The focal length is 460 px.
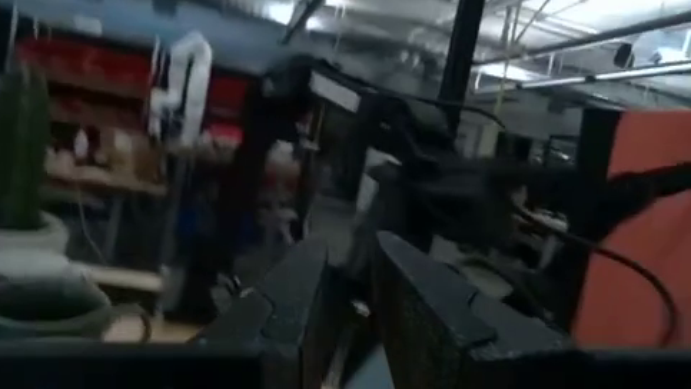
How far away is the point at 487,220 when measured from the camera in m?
0.376

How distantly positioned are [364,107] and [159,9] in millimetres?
4114

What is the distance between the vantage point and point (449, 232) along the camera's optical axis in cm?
40.0

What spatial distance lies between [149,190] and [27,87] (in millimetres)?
2109

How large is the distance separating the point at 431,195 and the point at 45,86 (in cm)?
53.2

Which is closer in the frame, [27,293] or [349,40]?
[27,293]

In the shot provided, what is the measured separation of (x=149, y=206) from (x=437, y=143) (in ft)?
9.017

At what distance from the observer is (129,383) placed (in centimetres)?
3.4

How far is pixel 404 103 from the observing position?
0.440m

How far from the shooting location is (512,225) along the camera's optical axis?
0.400 metres

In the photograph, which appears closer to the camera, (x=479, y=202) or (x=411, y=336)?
(x=411, y=336)

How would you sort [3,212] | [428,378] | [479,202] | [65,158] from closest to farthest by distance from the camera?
1. [428,378]
2. [479,202]
3. [3,212]
4. [65,158]

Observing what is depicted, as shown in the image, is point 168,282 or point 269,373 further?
point 168,282

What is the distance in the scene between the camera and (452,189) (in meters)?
0.394

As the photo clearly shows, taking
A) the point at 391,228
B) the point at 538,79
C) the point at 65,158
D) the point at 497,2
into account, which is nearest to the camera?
the point at 391,228

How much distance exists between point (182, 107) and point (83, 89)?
1378 millimetres

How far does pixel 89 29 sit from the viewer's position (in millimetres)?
3577

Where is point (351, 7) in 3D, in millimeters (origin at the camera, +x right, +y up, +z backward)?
(49, 1703, -4159)

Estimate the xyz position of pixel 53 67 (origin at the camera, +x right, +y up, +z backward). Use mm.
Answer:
(-2167, 940, -3240)

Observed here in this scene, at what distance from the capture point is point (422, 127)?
1.423 feet

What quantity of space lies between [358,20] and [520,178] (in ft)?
13.551

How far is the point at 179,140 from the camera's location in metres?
2.521

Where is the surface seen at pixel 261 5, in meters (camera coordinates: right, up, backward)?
(-0.752, 1.689, -4.008)
